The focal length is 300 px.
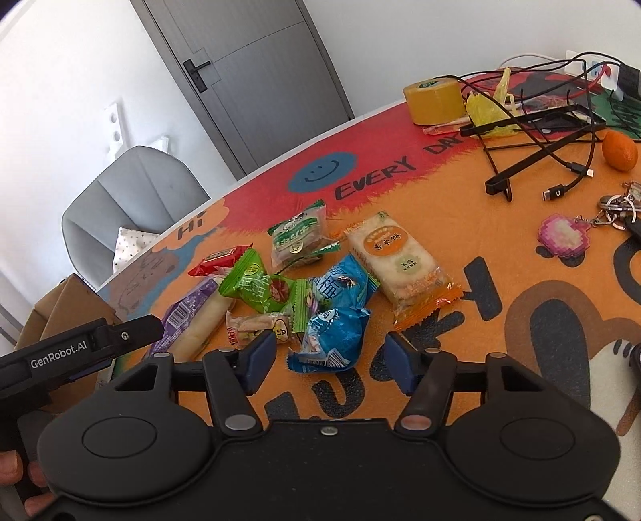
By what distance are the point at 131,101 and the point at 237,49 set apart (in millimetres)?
672

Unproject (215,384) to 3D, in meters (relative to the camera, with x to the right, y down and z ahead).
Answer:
(-0.030, 0.032, 0.071)

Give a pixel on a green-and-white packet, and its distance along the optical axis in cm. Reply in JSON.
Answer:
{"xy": [298, 236], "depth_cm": 24.1}

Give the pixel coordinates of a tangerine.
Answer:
(620, 150)

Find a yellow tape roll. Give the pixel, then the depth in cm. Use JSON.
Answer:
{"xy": [432, 100], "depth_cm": 31.3}

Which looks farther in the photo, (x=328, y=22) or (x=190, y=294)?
(x=328, y=22)

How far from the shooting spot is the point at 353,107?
5.411ft

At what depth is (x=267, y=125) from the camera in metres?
1.62

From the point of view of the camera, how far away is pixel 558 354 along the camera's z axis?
119mm

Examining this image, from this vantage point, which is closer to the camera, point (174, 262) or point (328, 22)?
point (174, 262)

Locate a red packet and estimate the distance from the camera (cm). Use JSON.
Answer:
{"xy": [218, 258], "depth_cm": 27.4}

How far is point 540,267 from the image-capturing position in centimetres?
15.7

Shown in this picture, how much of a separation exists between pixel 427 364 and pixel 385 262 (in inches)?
3.88

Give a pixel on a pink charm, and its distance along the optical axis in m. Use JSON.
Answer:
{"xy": [565, 236], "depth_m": 0.159}

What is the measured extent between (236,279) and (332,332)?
0.10 metres

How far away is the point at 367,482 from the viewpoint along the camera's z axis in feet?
0.13

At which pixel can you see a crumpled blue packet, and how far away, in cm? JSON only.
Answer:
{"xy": [332, 332], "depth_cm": 14.4}

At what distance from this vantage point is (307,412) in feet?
0.52

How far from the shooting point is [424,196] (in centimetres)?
24.9

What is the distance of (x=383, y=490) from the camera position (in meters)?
0.04

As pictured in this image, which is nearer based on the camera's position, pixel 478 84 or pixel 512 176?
pixel 512 176

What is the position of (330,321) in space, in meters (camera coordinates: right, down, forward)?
(0.001, 0.028, 0.145)

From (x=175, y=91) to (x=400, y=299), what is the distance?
1.76 m
